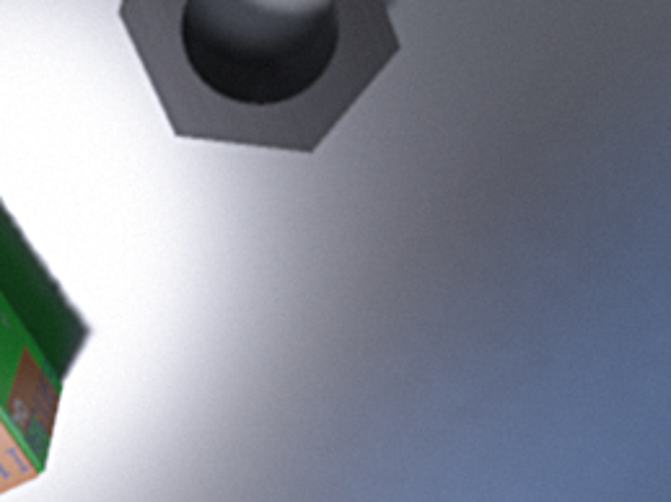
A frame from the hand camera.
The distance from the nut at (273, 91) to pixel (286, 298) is 48 mm.
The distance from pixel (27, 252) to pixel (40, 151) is 20 mm.
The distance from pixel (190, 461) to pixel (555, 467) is 73 mm.
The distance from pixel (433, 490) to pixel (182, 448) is 51 mm.
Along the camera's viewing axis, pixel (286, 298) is 238 mm out.
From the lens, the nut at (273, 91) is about 206 mm away.
